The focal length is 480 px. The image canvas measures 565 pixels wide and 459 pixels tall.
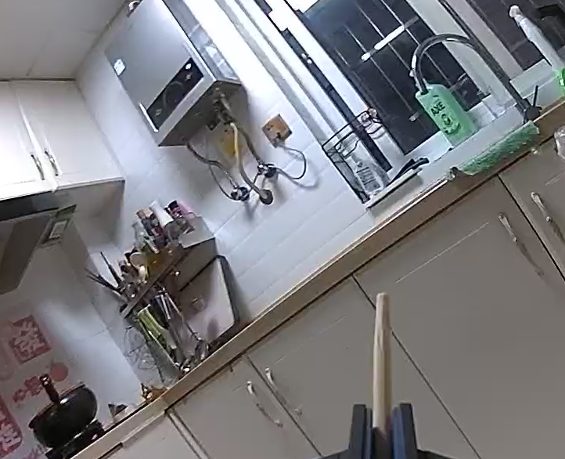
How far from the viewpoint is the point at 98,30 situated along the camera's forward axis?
203.4cm

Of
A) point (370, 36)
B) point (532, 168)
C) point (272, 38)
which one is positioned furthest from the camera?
point (272, 38)

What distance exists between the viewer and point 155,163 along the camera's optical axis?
1971 mm

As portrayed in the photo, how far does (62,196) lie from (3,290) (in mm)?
458

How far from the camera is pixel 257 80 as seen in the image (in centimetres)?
171.7

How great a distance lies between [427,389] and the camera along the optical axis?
0.982 m

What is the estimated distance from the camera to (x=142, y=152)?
2002mm

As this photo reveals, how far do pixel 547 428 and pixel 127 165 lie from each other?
1874mm

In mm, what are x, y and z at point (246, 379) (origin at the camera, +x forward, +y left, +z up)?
(1213, 103, -384)

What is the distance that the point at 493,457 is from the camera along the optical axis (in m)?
0.930

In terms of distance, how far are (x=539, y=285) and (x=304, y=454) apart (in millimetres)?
742

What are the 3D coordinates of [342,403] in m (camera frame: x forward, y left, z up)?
(1.089, -0.136, -0.414)

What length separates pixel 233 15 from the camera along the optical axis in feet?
5.866

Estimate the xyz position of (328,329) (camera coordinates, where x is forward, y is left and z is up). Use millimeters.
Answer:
(1076, -102, -226)

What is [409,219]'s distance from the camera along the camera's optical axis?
0.948m

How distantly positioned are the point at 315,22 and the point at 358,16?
0.548ft

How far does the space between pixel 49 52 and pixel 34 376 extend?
1381 millimetres

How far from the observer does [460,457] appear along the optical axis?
3.176 ft

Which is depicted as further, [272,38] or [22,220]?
[272,38]

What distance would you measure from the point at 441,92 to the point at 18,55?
68.87 inches

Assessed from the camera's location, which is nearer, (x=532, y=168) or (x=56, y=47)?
(x=532, y=168)

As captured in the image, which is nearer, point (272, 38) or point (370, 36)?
point (370, 36)

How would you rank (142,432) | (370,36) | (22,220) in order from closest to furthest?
(142,432) < (22,220) < (370,36)
